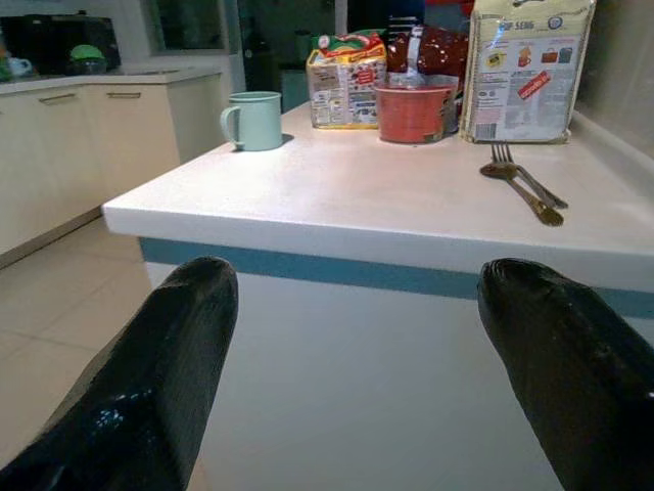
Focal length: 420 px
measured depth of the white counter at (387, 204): 428 millimetres
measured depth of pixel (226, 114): 605 millimetres
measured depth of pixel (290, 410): 543 millimetres
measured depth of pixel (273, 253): 432 millimetres
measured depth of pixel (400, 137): 647 millimetres
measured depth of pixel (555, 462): 74 millimetres
